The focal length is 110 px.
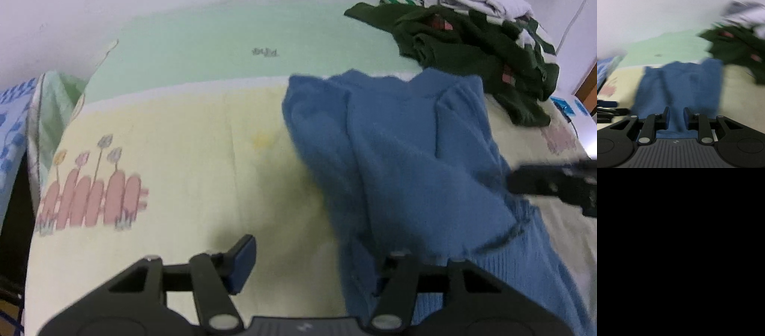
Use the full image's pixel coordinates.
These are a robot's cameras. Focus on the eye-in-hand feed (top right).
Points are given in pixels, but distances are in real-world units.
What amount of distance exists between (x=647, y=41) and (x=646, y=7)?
18.7 cm

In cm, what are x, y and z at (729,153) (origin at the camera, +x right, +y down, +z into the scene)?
(2.6, 3.6, 4.2)

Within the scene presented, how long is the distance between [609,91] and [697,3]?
19.27 inches

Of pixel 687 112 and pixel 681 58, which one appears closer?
pixel 687 112

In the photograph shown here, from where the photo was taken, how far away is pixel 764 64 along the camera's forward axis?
0.203 metres

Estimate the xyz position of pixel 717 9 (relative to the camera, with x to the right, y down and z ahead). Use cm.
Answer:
(15.3, -30.7, 34.4)

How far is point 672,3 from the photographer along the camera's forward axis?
0.362 m

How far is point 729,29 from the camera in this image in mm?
267

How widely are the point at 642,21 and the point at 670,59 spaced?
303 mm

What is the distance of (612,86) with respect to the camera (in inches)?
13.59

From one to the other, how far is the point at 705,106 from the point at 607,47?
2.615 feet

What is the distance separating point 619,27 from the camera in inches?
19.19

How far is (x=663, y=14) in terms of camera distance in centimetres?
41.1

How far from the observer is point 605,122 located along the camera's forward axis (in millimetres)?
149

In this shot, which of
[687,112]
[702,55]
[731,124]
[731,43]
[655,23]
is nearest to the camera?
[731,124]

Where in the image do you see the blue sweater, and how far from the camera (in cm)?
(681, 84), 24.2 cm

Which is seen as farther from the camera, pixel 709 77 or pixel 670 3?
pixel 670 3

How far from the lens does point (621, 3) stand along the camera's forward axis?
36.4cm
